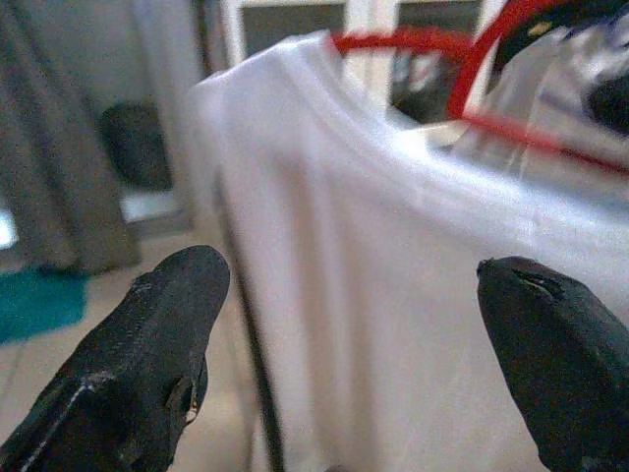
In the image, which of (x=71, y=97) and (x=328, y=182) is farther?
(x=71, y=97)

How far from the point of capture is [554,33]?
0.461 meters

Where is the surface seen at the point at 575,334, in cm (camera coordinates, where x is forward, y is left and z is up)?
(6.6, -4.3, -1.6)

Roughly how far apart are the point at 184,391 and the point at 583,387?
0.067 meters

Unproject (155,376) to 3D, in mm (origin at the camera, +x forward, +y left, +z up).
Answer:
(64, 26, -22)

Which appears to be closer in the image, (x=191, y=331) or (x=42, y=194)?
(x=191, y=331)

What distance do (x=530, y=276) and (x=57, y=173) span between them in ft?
3.983

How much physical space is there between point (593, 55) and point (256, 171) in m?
0.417

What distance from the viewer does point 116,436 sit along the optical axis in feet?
0.189

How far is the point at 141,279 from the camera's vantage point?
0.082 meters

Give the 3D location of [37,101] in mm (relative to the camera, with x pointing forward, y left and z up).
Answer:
(948, 668, 322)

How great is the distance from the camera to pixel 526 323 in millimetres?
79

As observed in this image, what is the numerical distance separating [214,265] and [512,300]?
6.6cm

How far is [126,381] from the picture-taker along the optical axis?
0.058 meters

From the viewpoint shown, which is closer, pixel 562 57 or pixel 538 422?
pixel 538 422

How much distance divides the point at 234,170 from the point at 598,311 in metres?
0.238

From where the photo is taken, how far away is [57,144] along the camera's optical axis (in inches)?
39.47

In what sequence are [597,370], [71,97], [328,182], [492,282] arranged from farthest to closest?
[71,97] → [328,182] → [492,282] → [597,370]

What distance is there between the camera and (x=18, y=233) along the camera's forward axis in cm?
108.5

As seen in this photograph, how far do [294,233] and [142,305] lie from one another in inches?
8.38

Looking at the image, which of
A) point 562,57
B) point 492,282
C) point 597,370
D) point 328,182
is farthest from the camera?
point 562,57

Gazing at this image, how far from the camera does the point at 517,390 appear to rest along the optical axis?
8.2 centimetres

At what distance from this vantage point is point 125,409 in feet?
0.192
